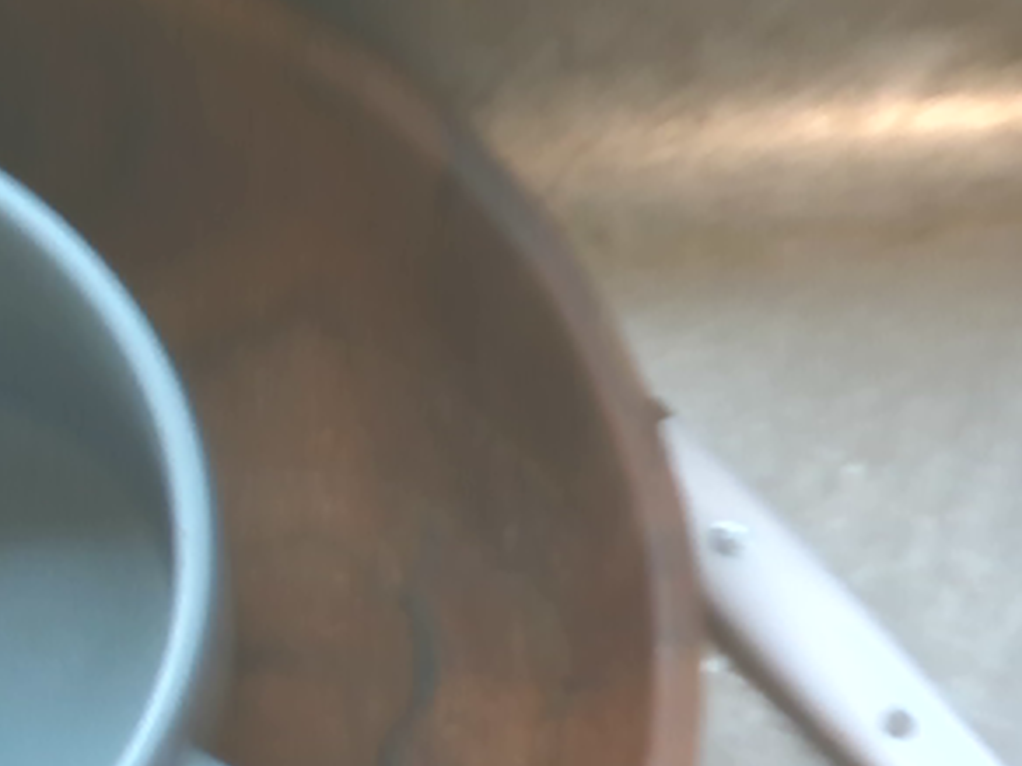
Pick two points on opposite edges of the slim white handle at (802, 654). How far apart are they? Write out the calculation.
Actual size ≈ 1.7 cm
Edges: (772, 683), (858, 601)
Size in pixels = √((858 - 772)² + (683 - 601)²) = 119 px
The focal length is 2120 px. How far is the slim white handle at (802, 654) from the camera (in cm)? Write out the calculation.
Distance = focal length · actual size / size in pixels = 2120 · 1.7 / 119 = 30.3 cm
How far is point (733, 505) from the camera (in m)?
0.303
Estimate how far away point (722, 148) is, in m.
0.307
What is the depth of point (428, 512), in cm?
28.8
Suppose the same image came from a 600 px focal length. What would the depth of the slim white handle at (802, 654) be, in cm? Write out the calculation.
Distance = focal length · actual size / size in pixels = 600 · 1.7 / 119 = 8.6 cm
